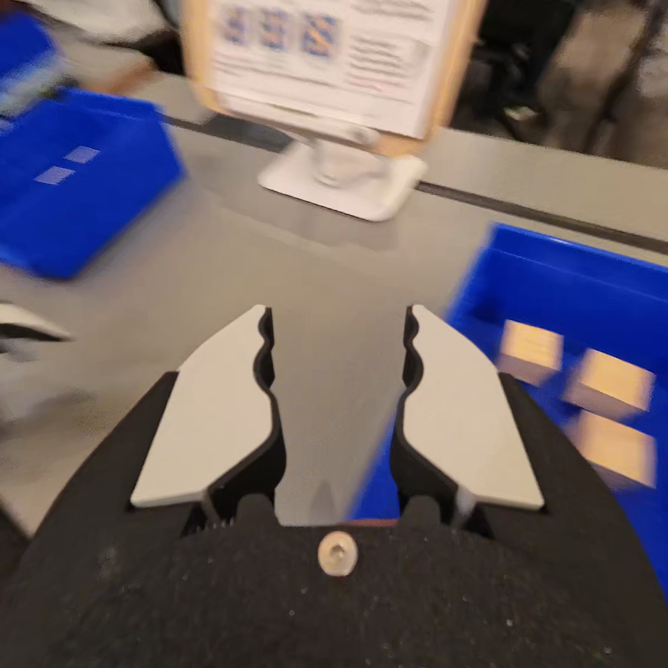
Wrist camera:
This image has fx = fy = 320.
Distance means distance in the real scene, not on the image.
Q: Any idea how far point <310, 142> is from point <561, 166>? Use a full sentence.
A: Point <310, 142> and point <561, 166> are 15.4 inches apart.
Q: Judging by depth only, is point <410, 580> nearer to the viewer than the blue bin @ <580, 276>? (Y/N)
A: Y
Q: closer one? point <510, 485> / point <561, 166>
Use a full sentence.
A: Looking at point <510, 485> and point <561, 166>, what sits nearer the lens is point <510, 485>.
Q: Camera-to-point <310, 142> range? Use a full sentence.
A: Point <310, 142> sits 20.8 inches from the camera.
Q: Point <89, 144> and point <217, 493>: which of them is farther from the lens? Use a full sentence.
A: Between point <89, 144> and point <217, 493>, the object deeper in the scene is point <89, 144>.
Q: What's the depth of point <413, 399> in this frame? Use a full sentence.
A: The distance from the camera to point <413, 399> is 3.2 inches.
Q: For the log: distance between the blue bin @ <580, 276> and point <413, 399>? Use a full sentence.
A: The distance separating the blue bin @ <580, 276> and point <413, 399> is roughly 11.2 inches.
